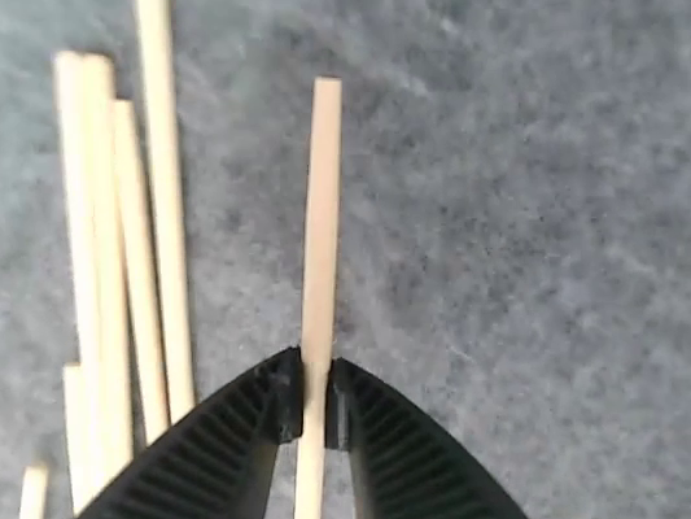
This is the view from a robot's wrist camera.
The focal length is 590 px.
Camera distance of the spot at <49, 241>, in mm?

Around 143 mm.

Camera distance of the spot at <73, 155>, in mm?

Around 133 mm.

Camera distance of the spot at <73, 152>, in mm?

Around 133 mm.

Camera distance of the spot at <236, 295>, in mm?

Around 141 mm.

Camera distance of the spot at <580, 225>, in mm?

Around 125 mm.

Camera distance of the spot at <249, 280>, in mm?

Around 139 mm.

